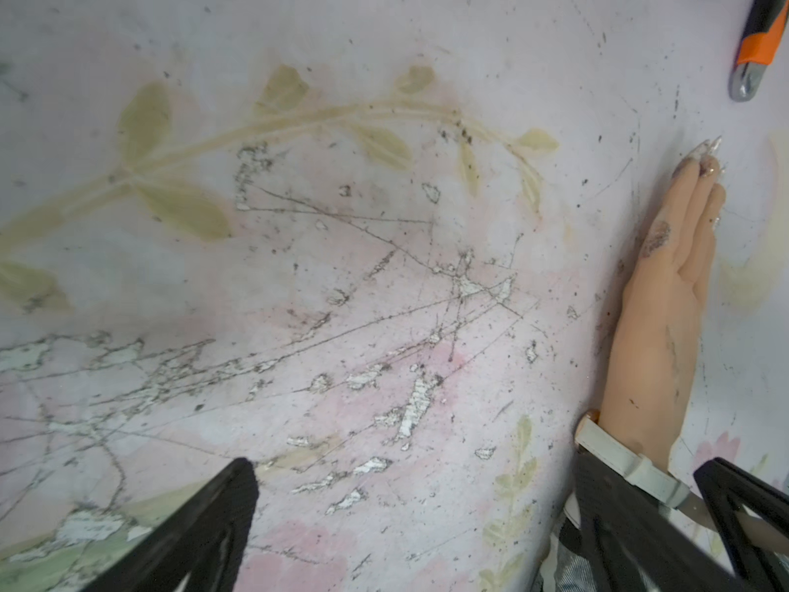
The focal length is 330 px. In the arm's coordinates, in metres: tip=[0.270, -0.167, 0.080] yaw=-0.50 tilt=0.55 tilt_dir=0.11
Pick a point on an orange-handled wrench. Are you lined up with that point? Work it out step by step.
Orange-handled wrench: pixel (763, 47)
Going straight down, the gripper lands at: (351, 384)
Gap right in the image ≈ 0.295 m
Gap up in the image ≈ 0.184 m
Image right, in the arm's axes = (cos(yaw), sin(yaw)) = (cos(-0.50), sin(-0.50)) = (0.878, -0.479)
Image up, in the arm's axes = (-sin(yaw), cos(yaw)) = (0.479, 0.878)
Move = gap right × image right + gap up × image up = 0.295 × (0.878, -0.479) + 0.184 × (0.479, 0.878) = (0.347, 0.020) m
New position = tip + move = (0.270, -0.167) + (0.347, 0.020) = (0.617, -0.147) m
Distance to move = √(0.347² + 0.020²) = 0.348 m
Lined up (within 0.02 m)? 0.348 ≥ 0.02, so no
